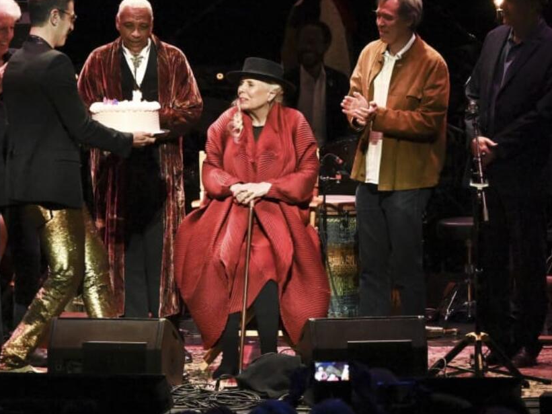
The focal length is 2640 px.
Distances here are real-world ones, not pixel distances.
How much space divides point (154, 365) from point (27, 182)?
1476mm

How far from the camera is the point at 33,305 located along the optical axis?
44.8ft

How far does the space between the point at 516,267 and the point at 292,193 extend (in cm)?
140

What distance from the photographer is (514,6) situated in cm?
1473

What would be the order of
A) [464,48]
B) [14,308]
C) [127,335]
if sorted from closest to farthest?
1. [127,335]
2. [14,308]
3. [464,48]

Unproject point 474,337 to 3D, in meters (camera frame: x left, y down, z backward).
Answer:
(-0.98, 0.64, -13.06)

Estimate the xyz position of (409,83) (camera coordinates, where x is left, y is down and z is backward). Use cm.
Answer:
(-75, -70, -1487)

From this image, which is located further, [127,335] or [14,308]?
[14,308]

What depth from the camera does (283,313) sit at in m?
14.4

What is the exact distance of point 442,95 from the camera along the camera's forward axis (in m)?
14.9

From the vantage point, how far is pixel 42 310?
1362 cm

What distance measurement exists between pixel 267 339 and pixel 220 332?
263 mm

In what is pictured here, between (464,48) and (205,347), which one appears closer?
(205,347)

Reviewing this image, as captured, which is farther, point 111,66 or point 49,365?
point 111,66

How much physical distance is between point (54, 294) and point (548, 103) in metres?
3.03

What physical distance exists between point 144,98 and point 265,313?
2.04 meters

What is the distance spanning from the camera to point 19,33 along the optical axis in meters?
16.6

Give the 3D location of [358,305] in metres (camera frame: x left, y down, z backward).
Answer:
(-0.53, 0.63, -16.93)

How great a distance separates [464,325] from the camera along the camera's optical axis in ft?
62.1

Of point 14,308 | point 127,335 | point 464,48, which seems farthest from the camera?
point 464,48

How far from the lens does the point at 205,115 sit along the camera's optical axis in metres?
20.5

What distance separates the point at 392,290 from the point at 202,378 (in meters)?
3.51

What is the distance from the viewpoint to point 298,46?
20.4 meters
